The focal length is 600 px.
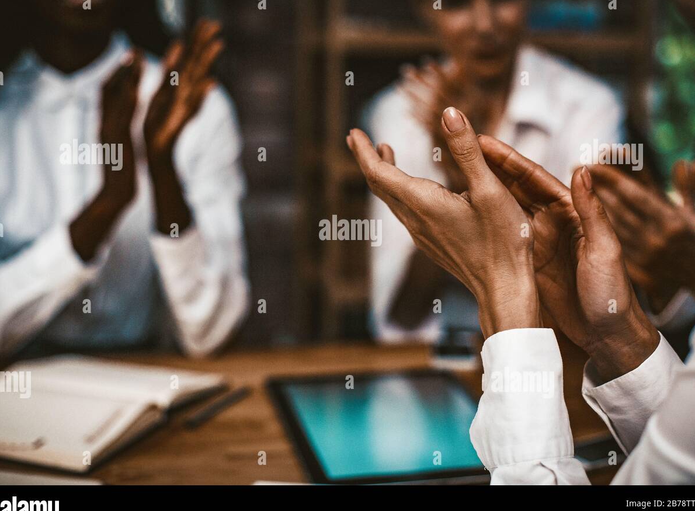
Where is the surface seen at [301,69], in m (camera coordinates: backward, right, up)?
(-2.19, -0.17, 0.69)

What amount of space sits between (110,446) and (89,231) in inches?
18.6

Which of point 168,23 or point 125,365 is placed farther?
point 168,23

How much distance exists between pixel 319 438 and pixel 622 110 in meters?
1.53

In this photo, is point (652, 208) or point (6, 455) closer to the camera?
point (6, 455)

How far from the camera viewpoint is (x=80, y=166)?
1.37 meters

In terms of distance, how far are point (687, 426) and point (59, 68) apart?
1.41m

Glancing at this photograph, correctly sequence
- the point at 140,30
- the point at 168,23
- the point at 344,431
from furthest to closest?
the point at 168,23
the point at 140,30
the point at 344,431

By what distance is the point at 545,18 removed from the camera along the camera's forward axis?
187cm

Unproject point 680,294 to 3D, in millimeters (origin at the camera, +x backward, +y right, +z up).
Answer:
(-949, 533, -62)

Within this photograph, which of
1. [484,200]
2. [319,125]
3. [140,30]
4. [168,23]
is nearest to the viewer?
[484,200]

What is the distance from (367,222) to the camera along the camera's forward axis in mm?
1987

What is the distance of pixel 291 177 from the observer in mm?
2299

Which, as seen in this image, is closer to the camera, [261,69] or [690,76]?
[690,76]

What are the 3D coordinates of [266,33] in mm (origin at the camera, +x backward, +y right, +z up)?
(-2200, -298, 819)

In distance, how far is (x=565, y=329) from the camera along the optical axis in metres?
0.64

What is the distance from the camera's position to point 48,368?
895 mm

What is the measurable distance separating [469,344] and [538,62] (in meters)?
1.01

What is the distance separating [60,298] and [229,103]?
764 millimetres

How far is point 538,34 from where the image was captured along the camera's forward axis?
1875mm

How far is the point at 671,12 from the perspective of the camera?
1.57 meters

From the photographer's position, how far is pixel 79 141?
54.0 inches

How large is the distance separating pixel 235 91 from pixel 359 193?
24.4 inches
